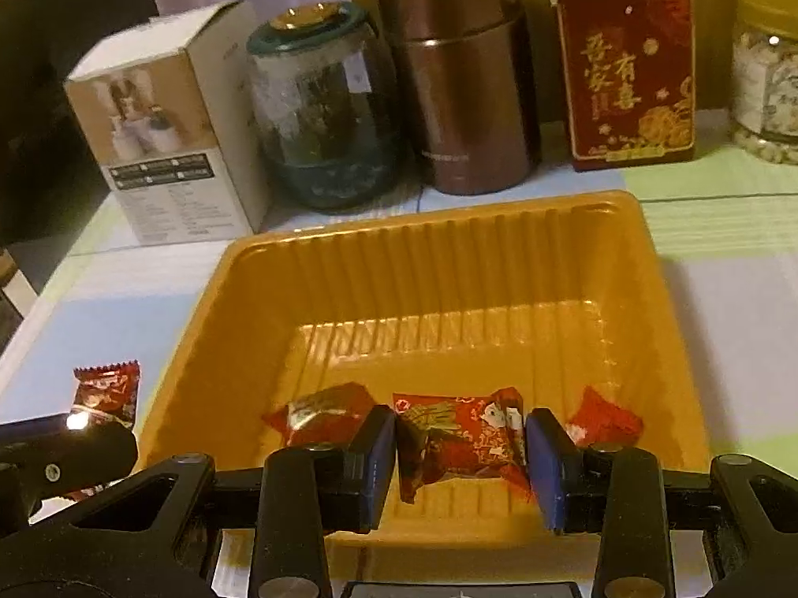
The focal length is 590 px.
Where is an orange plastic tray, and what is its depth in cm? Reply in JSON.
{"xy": [542, 299], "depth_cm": 37.6}
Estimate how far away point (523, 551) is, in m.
0.261
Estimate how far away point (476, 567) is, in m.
0.259
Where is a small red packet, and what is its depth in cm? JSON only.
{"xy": [600, 419], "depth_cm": 27.4}
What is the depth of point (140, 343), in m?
0.411
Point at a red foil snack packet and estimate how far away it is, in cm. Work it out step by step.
Location: (328, 416)
Opposite edges: (282, 437), (374, 401)
Apparent span = √((374 - 282)² + (437 - 401)²) = 99 px
Physical span ≈ 5.4 cm
Distance from the camera = focal length × physical span / apparent span = 590 × 5.4 / 99 = 32.2 cm
